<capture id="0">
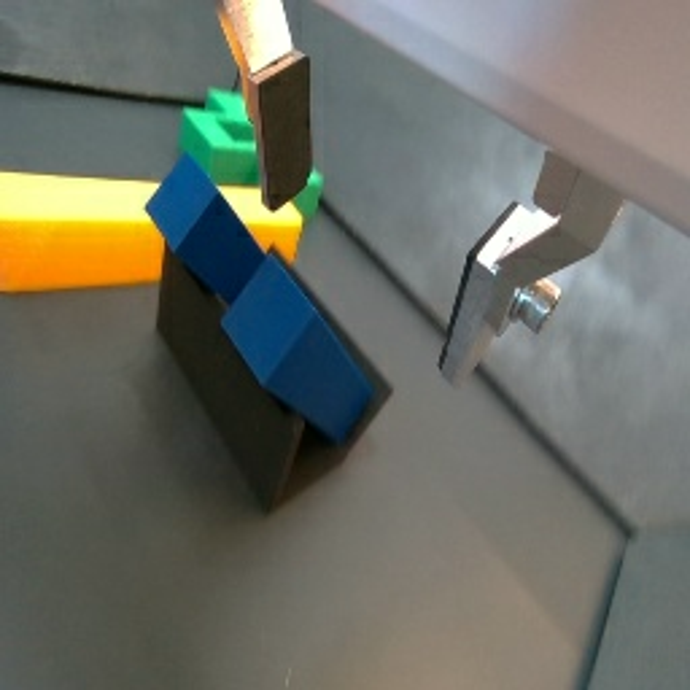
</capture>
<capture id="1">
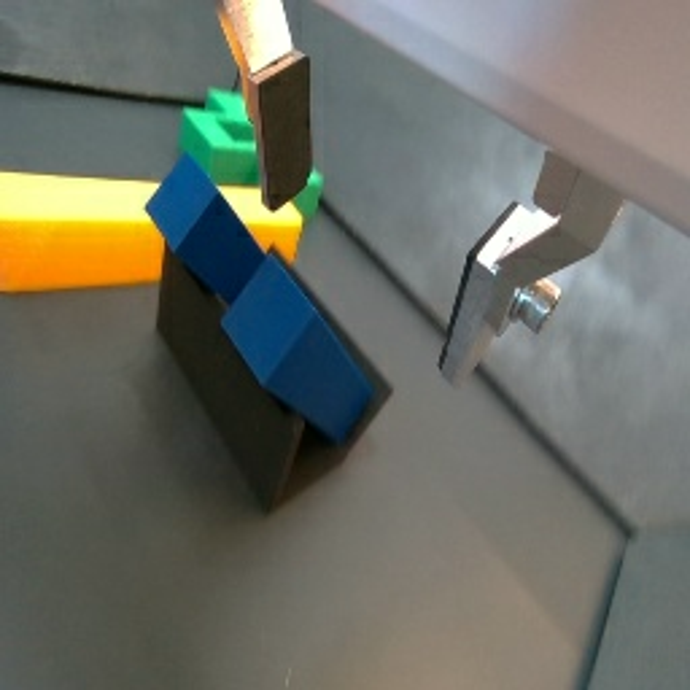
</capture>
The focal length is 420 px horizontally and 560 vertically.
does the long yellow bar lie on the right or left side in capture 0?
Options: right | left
left
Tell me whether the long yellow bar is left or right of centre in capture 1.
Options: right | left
left
